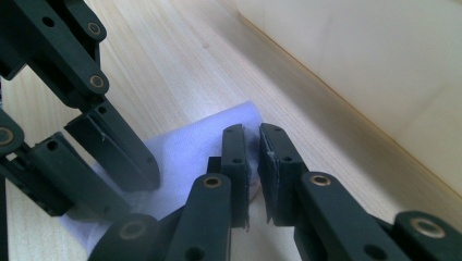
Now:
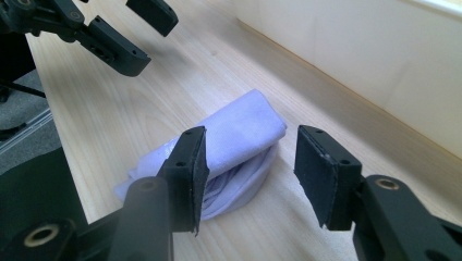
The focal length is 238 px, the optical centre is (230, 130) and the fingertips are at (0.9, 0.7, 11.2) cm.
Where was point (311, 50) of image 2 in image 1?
[316, 57]
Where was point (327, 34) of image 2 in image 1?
[340, 38]
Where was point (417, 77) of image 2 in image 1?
[452, 105]
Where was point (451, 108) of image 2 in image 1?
out of view
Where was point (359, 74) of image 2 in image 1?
[371, 92]
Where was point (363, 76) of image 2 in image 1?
[376, 96]
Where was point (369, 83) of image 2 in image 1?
[383, 105]
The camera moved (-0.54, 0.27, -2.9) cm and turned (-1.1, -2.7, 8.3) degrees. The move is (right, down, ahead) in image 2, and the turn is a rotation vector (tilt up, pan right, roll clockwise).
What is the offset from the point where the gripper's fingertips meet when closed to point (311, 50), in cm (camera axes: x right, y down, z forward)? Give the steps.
In image 1: (316, 57)
Lens distortion: small
With the camera's turn undone = (316, 57) rotated by (1.1, 2.7, -8.3) degrees = (317, 38)
Disparity in y = 38 - 50 = -12 px
Pixels from centre = 38 - 130 = -92 px
Depth = (focal length * move down - pixels from centre * move ahead) / disparity = (238 * 0.27 - (-92) * (-2.9)) / (-12) = (64.26 - 266.8) / (-12) = -202.54 / (-12) = 16.9 cm
Right of the camera = (x - centre x) * depth / focal length = (311 - 230) * 16.9 / 238 = 5.8 cm
Down from the camera = (y - centre y) * depth / focal length = (50 - 130) * 16.9 / 238 = -5.7 cm
From the fingertips = (right, down, depth) - fingertips = (5.8, -5.7, 16.9) - (0.9, 0.7, 11.2) = (4.9, -6.4, 5.7) cm
Between the fingers? no
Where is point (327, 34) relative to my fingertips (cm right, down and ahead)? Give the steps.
In image 1: (340, 38)
Lens distortion: small
With the camera's turn undone = (340, 38) rotated by (1.1, 2.7, -8.3) degrees = (340, 14)
Disparity in y = 14 - 34 = -20 px
Pixels from centre = 14 - 130 = -116 px
Depth = (focal length * move down - pixels from centre * move ahead) / disparity = (238 * 0.27 - (-116) * (-2.9)) / (-20) = (64.26 - 336.4) / (-20) = -272.14 / (-20) = 13.6 cm
Right of the camera = (x - centre x) * depth / focal length = (327 - 230) * 13.6 / 238 = 5.5 cm
Down from the camera = (y - centre y) * depth / focal length = (34 - 130) * 13.6 / 238 = -5.5 cm
From the fingertips = (right, down, depth) - fingertips = (5.5, -5.5, 13.6) - (0.9, 0.7, 11.2) = (4.6, -6.2, 2.4) cm
Between the fingers? no
